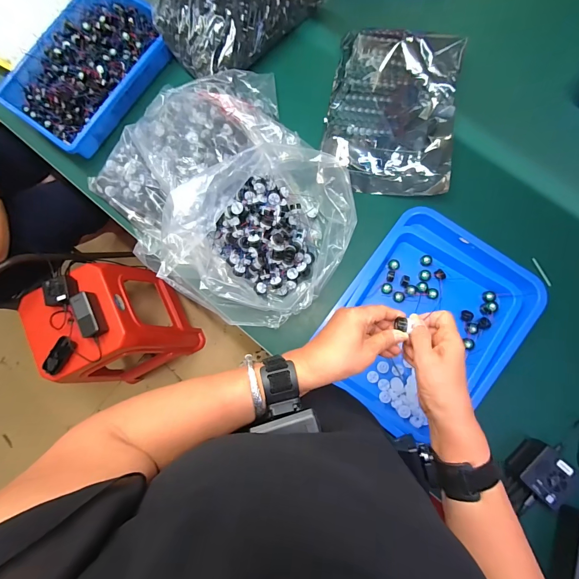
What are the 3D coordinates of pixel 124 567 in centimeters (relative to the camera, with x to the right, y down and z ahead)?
(-8.4, 14.1, 15.7)

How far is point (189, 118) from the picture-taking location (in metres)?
0.62

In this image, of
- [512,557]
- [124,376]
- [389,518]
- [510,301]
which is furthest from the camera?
[124,376]

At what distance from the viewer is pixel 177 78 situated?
74.0 cm

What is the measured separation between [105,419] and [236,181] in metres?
0.37

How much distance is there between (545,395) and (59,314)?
123.9 cm

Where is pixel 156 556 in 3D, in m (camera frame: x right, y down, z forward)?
(-0.068, 0.136, 0.157)

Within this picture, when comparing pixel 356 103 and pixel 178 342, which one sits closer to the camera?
pixel 356 103

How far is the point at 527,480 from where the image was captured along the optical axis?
514mm

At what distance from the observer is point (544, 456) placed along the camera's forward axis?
20.25 inches

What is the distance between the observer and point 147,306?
1447 millimetres

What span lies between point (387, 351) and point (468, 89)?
760mm

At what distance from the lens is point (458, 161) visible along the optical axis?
0.67 m

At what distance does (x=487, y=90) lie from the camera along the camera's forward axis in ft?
2.44

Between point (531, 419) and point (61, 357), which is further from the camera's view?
point (61, 357)

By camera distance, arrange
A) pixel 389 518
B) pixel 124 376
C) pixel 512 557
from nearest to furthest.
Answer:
pixel 389 518 < pixel 512 557 < pixel 124 376

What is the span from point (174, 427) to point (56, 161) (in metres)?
0.76

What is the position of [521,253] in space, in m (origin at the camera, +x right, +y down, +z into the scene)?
(0.467, -0.073, 0.622)

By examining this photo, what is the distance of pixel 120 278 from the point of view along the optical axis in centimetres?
101.6

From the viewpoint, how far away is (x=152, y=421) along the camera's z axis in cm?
27.9

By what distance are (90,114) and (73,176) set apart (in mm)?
148

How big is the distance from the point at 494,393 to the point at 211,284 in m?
0.58

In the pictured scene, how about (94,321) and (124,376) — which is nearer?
(94,321)
